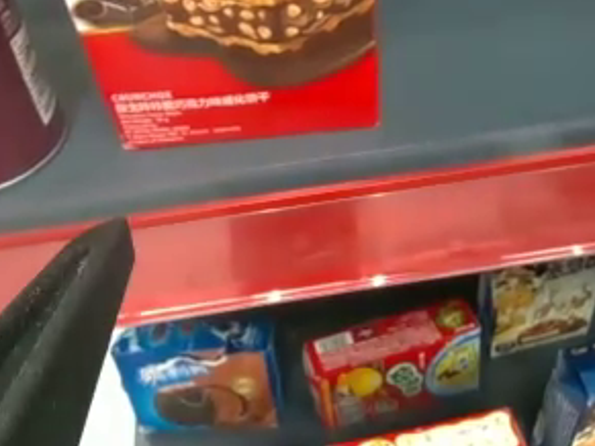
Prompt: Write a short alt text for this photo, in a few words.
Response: Packaged snacks on red-edged store shelves

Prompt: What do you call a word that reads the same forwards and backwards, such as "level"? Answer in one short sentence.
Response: It is called a palindrome.

Prompt: Find the distance between pixel column 185, row 9 and the camera. Reply in plain English.
Response: 21.1 cm or so.

Prompt: How far back from the lens is pixel column 256, row 342? Reply in plain English.
Response: The camera is 53.9 cm from pixel column 256, row 342.

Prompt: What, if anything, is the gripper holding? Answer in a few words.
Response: Nothing that can be seen

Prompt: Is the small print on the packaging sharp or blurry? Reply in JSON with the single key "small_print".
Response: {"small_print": "blurry"}

Prompt: From where this photo was taken, how far away is the wafer box at column 227, row 13? Reply in plain English.
Response: The depth is 21.2 cm.

